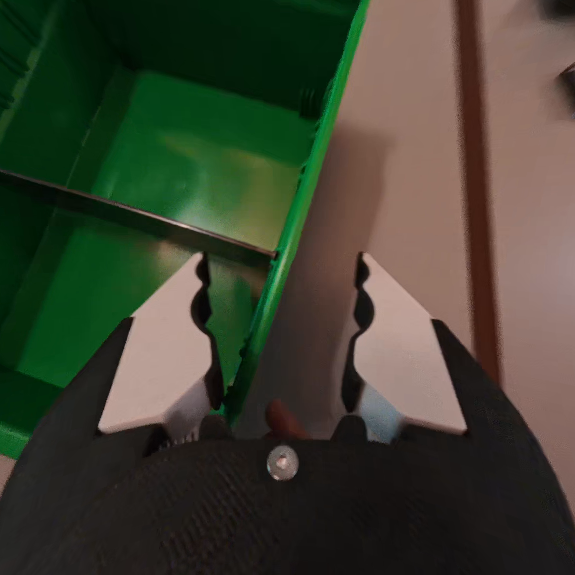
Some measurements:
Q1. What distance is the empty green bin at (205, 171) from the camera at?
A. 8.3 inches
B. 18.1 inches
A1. A. 8.3 inches

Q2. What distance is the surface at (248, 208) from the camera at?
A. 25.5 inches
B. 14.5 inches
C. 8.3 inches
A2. C. 8.3 inches

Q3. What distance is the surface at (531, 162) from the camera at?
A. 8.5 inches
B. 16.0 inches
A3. A. 8.5 inches

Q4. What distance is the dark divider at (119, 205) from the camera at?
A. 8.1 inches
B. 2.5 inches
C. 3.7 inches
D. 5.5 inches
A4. D. 5.5 inches

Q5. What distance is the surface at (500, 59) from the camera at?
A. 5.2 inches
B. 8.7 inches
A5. B. 8.7 inches

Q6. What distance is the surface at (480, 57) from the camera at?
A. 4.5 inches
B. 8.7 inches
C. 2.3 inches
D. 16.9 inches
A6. B. 8.7 inches

